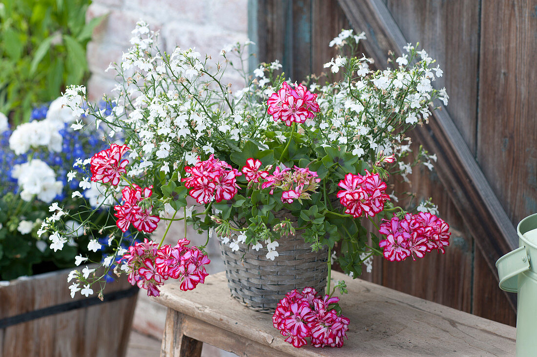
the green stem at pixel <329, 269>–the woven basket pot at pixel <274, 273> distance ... 0.3 ft.
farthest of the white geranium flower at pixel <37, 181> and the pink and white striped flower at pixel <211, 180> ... The white geranium flower.
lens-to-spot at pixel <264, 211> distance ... 4.4 ft.
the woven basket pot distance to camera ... 4.7 ft.
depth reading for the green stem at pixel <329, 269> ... 4.6 ft.
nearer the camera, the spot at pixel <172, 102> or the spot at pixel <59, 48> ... The spot at pixel <172, 102>.
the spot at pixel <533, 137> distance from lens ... 5.7 ft.
